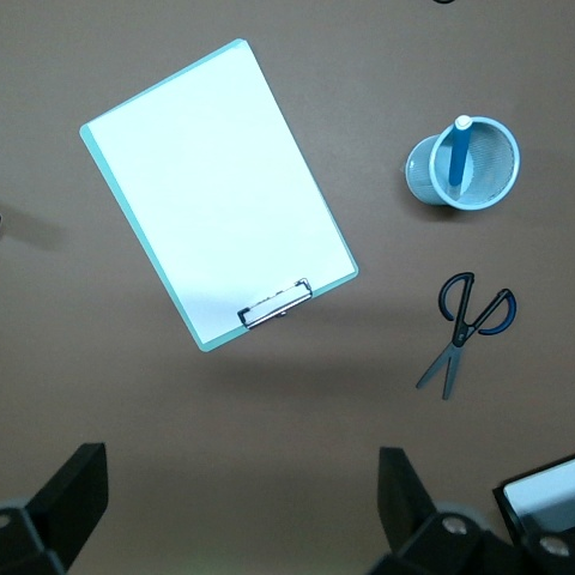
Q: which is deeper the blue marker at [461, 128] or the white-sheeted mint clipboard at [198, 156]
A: The white-sheeted mint clipboard is deeper.
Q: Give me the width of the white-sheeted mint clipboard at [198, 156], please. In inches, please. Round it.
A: Close to 9 in.
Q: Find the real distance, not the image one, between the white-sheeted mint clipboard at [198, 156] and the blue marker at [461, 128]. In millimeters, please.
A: ~291 mm
